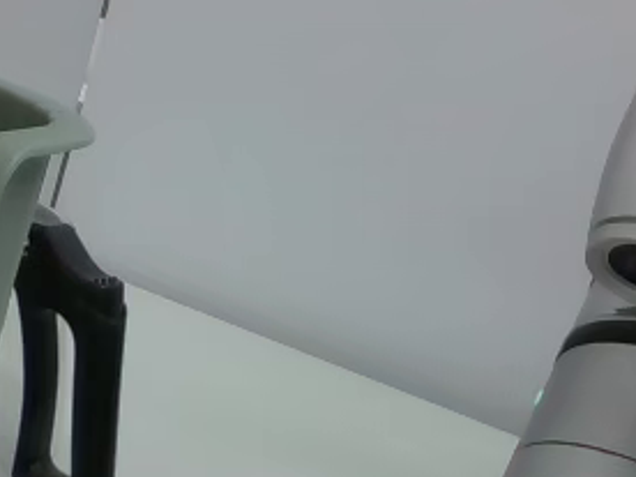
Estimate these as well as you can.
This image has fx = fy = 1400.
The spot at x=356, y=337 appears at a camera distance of 92.6 cm.
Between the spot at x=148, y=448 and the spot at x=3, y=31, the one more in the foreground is the spot at x=148, y=448.
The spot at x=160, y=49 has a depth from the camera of 92.7 cm.
